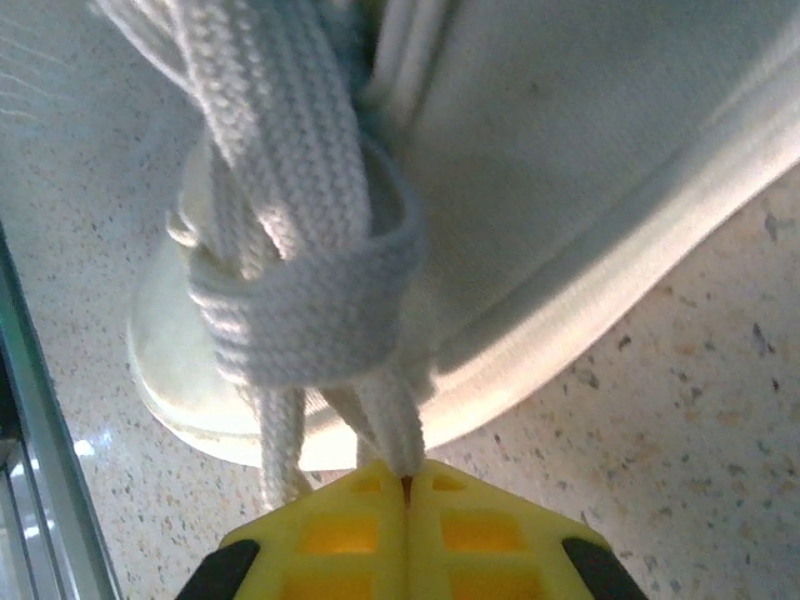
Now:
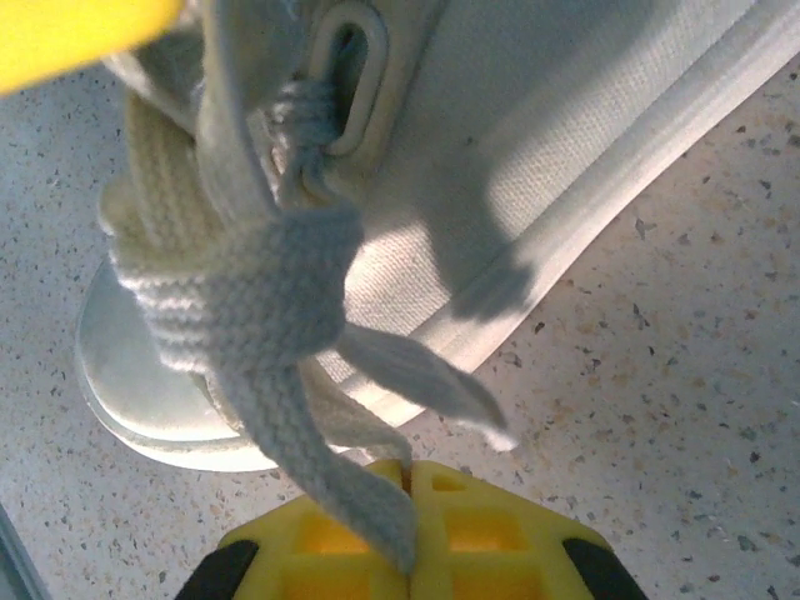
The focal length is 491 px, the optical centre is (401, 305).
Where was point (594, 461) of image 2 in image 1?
[684, 517]
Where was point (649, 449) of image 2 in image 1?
[763, 513]
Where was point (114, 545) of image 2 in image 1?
[166, 522]
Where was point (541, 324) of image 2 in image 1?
[628, 339]
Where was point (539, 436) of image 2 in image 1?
[614, 476]
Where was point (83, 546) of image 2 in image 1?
[140, 518]
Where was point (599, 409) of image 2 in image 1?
[696, 452]
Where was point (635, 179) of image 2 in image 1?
[770, 156]
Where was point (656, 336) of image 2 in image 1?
[784, 368]
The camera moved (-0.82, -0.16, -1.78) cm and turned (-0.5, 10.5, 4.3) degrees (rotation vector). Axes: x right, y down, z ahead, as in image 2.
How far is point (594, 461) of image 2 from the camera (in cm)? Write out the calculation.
Match in image 1: (684, 517)
Lens distortion: small
Without the rotation = (684, 517) rotated by (0.5, -10.5, -4.3) degrees = (587, 478)
Disparity in y = 478 - 461 = 17 px
Pixels from centre = 478 - 305 = 173 px
Depth = (focal length * move down - pixels from centre * move ahead) / disparity = (491 * (-0.16) - 173 * (-1.78)) / 17 = (-78.56 - (-307.94)) / 17 = 229.38 / 17 = 13.5 cm
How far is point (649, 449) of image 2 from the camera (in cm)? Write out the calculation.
Match in image 1: (763, 513)
Lens distortion: small
Without the rotation = (763, 513) rotated by (0.5, -10.5, -4.3) degrees = (651, 464)
Disparity in y = 464 - 449 = 15 px
Pixels from centre = 464 - 305 = 159 px
Depth = (focal length * move down - pixels from centre * move ahead) / disparity = (491 * (-0.16) - 159 * (-1.78)) / 15 = (-78.56 - (-283.02)) / 15 = 204.46 / 15 = 13.6 cm
